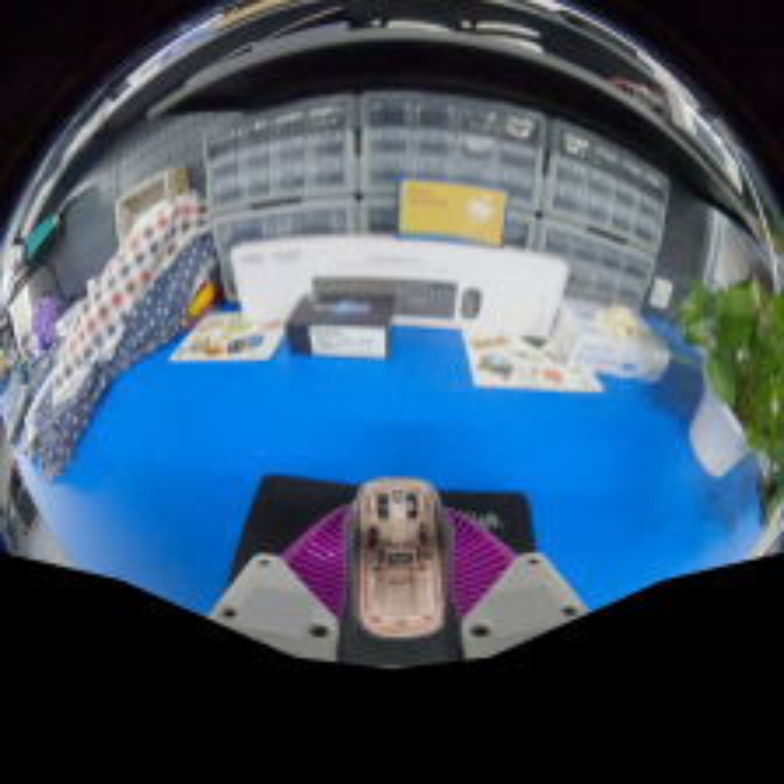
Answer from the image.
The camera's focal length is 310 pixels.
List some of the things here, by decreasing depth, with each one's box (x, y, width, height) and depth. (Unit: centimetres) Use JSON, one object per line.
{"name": "sticker sheet", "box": [172, 312, 112, 48], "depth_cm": 47.9}
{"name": "white keyboard box", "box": [231, 238, 339, 102], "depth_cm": 43.4}
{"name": "clear plastic drawer cabinet", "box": [214, 200, 143, 101], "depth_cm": 43.0}
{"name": "clear plastic drawer cabinet", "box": [360, 196, 176, 52], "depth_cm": 42.8}
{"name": "sticker sheet", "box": [462, 329, 140, 63], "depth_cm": 42.7}
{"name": "black small box", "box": [287, 294, 109, 66], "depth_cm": 39.3}
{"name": "white tissue pack", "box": [550, 301, 118, 81], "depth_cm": 37.1}
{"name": "yellow box", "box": [399, 178, 109, 67], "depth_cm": 35.7}
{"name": "black mouse pad", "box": [228, 476, 308, 108], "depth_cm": 25.2}

